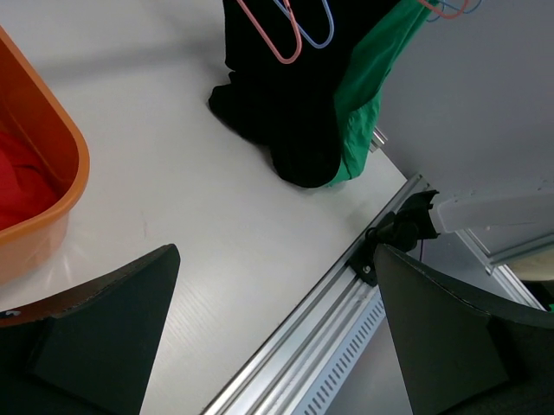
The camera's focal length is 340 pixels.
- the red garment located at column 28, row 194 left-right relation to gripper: left
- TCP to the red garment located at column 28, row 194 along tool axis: 15.4 centimeters
